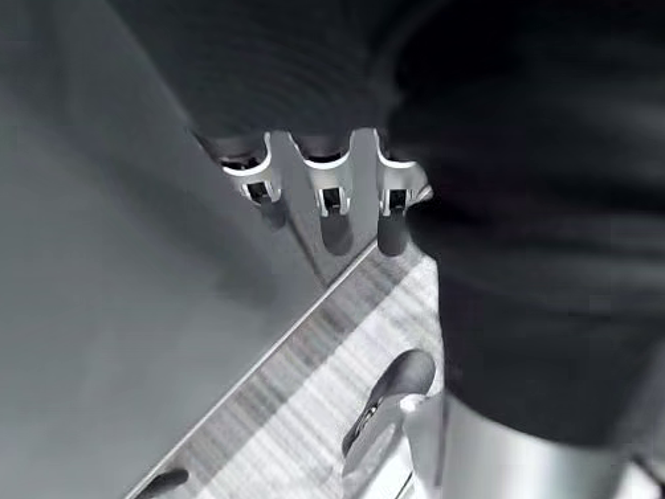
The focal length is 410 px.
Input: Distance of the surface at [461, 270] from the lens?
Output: It's about 6.7 centimeters away.
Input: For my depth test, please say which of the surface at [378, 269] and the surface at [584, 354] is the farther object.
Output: The farther one is the surface at [378, 269].
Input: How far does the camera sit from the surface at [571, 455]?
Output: About 7.5 centimeters.
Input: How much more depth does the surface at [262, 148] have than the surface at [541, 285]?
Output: 6.6 centimeters farther.
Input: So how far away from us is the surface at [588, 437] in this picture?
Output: The surface at [588, 437] sits about 7.2 centimeters away.
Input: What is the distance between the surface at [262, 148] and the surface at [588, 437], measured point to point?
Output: Roughly 11.0 centimeters in a straight line.
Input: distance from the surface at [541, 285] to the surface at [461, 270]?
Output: About 1.2 centimeters, straight-line.
